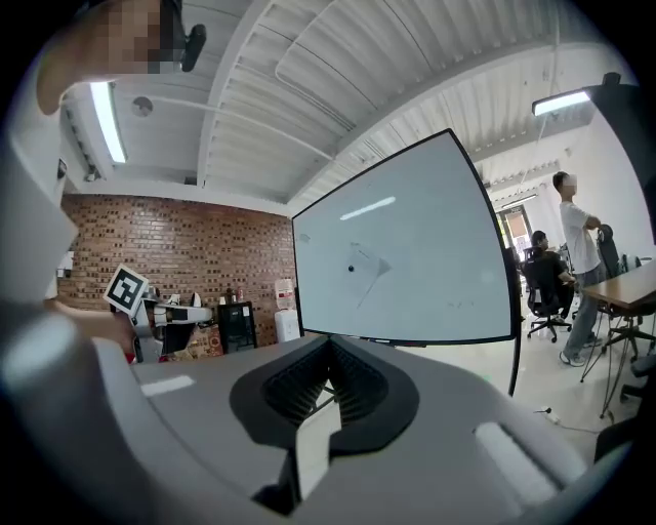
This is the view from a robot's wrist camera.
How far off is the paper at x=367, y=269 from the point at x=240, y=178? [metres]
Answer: 2.20 m
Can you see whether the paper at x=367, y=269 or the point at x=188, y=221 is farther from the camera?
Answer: the point at x=188, y=221
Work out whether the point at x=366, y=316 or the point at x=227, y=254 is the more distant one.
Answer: the point at x=227, y=254
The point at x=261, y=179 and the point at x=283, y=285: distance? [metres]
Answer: 1.58 m
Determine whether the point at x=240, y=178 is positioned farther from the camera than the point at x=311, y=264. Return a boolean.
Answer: true
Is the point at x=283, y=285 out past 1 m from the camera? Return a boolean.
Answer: true
